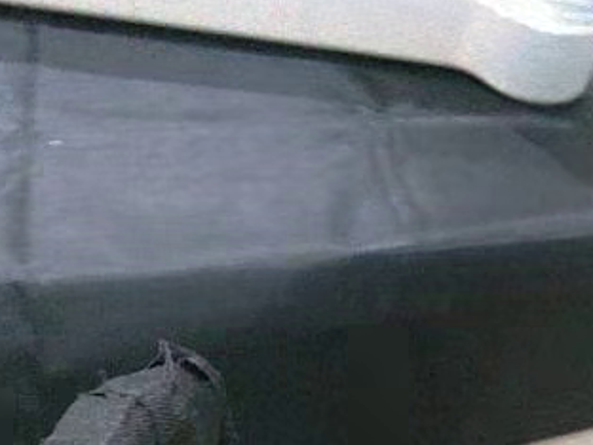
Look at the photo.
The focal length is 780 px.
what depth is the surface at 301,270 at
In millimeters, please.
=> 218 millimeters
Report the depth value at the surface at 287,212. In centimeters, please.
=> 23.1 centimeters
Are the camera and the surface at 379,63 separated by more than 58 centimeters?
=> No
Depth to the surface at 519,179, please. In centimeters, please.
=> 25.4 centimeters
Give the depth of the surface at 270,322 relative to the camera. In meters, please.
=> 0.220 meters
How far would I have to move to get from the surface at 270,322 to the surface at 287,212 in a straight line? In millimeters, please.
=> 33 millimeters
